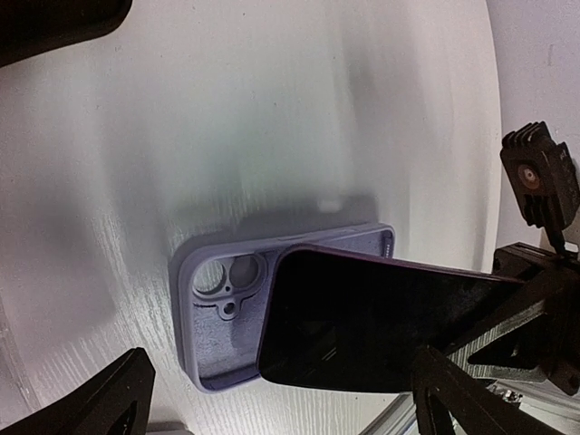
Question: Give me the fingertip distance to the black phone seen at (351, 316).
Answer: Something like 1.8 inches.

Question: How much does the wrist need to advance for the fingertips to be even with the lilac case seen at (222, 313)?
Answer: Something like 1.8 inches.

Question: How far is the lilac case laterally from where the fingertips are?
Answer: Just about 1.1 inches left.

